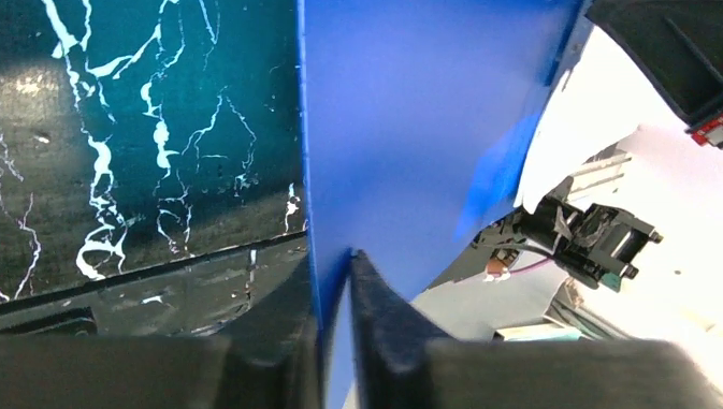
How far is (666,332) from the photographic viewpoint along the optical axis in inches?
30.40

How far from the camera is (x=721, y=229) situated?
0.706m

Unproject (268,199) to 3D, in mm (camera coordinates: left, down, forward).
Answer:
(68, -4, 334)

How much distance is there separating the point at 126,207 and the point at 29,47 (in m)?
0.099

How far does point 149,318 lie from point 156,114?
0.148 meters

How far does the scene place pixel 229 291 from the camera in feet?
1.161

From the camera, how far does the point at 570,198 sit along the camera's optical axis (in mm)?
706

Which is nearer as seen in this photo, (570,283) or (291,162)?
(291,162)

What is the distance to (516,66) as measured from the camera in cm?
22.6

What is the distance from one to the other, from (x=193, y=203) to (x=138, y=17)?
0.116 metres

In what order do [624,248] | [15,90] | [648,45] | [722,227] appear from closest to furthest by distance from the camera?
1. [15,90]
2. [648,45]
3. [624,248]
4. [722,227]

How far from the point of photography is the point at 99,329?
0.296 m

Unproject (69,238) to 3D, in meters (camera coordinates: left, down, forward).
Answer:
(0.165, 0.019, 0.255)

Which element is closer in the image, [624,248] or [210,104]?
[210,104]

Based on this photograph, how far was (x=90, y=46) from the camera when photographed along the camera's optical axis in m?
0.220

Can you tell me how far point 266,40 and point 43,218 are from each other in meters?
0.160

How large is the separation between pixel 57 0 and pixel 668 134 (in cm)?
81.4

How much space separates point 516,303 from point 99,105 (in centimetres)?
68.3

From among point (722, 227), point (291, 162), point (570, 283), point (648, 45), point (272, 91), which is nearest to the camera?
point (648, 45)

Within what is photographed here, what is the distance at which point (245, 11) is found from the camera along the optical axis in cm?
26.1

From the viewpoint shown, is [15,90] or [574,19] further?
[574,19]

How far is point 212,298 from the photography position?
34.6 cm

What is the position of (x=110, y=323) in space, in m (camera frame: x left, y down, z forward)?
(0.166, 0.079, 0.299)
